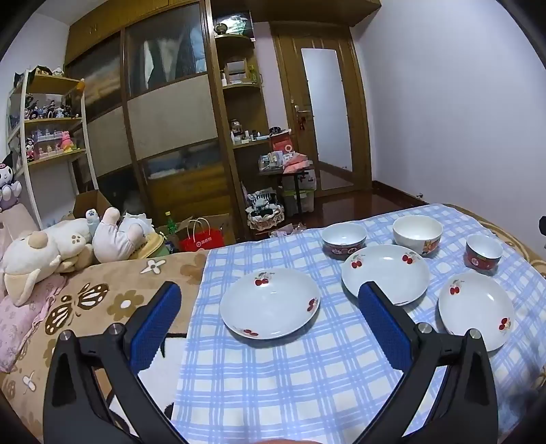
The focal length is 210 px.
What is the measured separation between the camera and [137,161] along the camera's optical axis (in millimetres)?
1284

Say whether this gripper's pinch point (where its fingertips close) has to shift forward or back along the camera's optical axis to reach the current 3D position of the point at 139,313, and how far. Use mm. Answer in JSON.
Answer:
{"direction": "back", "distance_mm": 57}

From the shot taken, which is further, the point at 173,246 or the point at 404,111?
the point at 404,111

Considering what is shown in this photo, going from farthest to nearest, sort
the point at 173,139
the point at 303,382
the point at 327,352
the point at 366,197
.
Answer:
the point at 366,197, the point at 173,139, the point at 327,352, the point at 303,382

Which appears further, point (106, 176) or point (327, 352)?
point (106, 176)

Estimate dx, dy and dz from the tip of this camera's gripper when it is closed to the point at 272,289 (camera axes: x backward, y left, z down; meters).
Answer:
(-0.301, -0.005, 0.108)

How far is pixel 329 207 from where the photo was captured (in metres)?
1.992

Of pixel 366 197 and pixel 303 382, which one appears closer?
pixel 303 382

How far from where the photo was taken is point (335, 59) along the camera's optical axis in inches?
66.09

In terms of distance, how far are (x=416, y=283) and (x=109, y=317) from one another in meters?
0.704

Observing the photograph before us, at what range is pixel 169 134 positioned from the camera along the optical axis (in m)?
1.257

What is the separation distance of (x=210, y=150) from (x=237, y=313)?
129.2 cm

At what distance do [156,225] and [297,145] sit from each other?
150.0cm

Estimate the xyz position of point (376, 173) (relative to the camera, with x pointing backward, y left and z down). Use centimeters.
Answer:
(-217.8, -123.5, -56.6)

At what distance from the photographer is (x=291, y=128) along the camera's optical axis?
1903 millimetres

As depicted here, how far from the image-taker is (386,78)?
1455 millimetres

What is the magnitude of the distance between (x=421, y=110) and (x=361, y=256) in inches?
64.34

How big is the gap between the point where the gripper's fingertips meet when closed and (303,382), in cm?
21.7

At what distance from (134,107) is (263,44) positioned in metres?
1.365

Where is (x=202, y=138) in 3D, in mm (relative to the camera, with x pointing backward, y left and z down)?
(-1309, 467, -572)

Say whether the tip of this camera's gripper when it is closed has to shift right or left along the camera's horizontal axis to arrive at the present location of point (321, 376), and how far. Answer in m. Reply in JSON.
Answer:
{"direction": "right", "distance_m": 0.073}

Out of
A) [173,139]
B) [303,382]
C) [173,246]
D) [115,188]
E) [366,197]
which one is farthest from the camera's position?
[366,197]

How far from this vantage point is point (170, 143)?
50.56 inches

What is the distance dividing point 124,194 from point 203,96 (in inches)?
40.03

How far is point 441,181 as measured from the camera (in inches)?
48.65

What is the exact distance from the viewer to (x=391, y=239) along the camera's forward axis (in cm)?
50.2

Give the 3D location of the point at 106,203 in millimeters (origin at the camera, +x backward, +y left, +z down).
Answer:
(-983, 990, -117)
